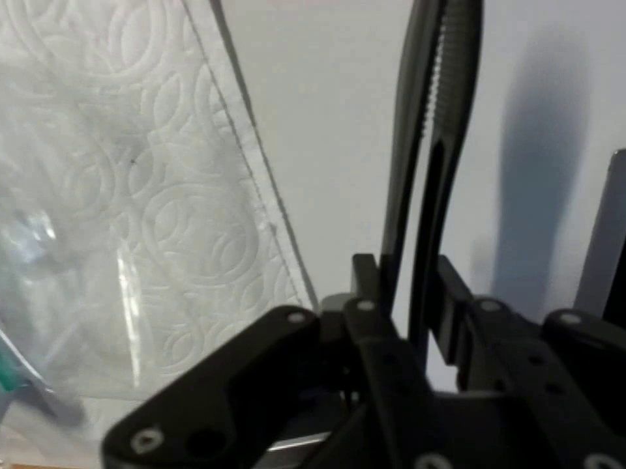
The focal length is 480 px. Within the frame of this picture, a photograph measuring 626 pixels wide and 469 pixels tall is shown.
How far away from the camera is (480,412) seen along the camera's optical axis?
0.092 m

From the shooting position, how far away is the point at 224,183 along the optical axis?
0.749 feet

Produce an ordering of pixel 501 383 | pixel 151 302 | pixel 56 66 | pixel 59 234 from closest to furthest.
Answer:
pixel 501 383 → pixel 56 66 → pixel 59 234 → pixel 151 302

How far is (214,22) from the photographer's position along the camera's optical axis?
7.48 inches

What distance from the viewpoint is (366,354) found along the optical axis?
98 millimetres

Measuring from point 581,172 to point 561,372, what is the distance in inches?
6.96

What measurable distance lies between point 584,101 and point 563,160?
0.096 ft

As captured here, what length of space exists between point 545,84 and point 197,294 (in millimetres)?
200

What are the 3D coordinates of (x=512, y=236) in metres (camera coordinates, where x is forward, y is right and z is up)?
(0.258, 0.107, -0.001)

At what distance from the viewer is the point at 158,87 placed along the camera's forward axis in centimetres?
20.3

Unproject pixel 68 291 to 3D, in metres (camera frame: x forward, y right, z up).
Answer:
(0.257, -0.131, -0.031)

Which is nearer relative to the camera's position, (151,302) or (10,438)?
(151,302)

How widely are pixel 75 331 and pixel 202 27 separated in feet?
0.598

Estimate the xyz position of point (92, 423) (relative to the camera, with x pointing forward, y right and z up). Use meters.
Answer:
(0.311, -0.144, -0.123)

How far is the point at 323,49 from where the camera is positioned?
0.657ft

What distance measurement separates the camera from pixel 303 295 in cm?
26.6

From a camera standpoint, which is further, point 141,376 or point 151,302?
point 141,376

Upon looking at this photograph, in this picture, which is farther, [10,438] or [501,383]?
[10,438]

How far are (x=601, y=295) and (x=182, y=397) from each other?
0.271 metres

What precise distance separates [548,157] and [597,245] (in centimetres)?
6.5

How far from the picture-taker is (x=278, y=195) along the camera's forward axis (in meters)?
0.237

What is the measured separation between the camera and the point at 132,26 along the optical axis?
0.620 ft

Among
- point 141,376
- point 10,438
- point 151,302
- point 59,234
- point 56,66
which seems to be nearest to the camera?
point 56,66
